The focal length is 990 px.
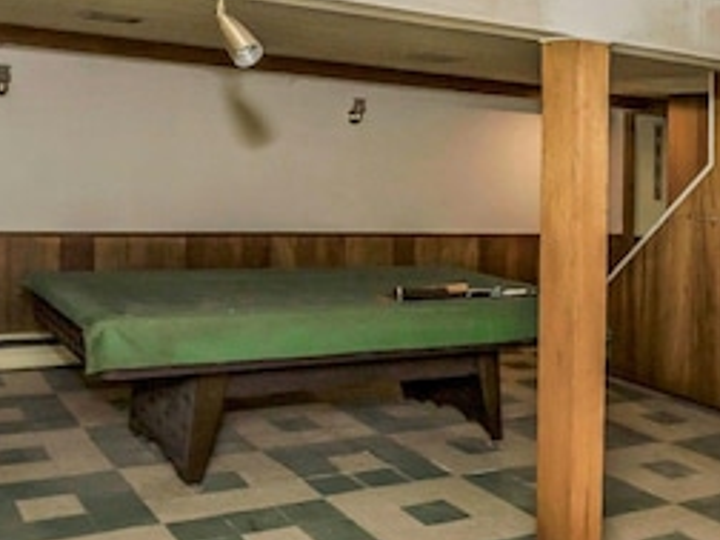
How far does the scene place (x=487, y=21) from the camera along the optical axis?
3.11 metres

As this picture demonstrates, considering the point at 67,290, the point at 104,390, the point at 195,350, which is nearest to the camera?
the point at 195,350

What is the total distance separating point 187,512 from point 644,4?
2.82m

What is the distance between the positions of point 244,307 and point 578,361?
206 cm

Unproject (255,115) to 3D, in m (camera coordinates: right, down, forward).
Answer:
(-0.79, -1.21, 7.76)

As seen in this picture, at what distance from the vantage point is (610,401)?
644 cm

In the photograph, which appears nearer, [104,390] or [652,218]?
[104,390]

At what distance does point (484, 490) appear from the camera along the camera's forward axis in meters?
4.75

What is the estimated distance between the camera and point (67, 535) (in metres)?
4.20

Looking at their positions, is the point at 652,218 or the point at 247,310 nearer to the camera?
the point at 247,310

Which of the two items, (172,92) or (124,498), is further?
(172,92)

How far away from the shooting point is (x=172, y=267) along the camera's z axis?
7567 millimetres

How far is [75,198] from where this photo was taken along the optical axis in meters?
7.29

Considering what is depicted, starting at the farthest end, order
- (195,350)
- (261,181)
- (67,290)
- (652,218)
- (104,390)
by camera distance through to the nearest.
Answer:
(652,218)
(261,181)
(104,390)
(67,290)
(195,350)

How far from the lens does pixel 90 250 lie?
24.1 ft

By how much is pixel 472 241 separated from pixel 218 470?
4259 mm

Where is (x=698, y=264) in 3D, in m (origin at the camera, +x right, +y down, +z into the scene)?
(2.22, -0.03, 6.29)

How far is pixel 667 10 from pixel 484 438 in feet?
9.61

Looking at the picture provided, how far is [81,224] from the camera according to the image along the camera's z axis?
732 cm

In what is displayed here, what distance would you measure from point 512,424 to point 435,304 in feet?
4.17

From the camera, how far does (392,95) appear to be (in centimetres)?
828

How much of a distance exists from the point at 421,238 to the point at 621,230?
2.26 metres

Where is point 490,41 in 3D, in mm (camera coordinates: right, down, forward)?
(756, -1328, 5618)
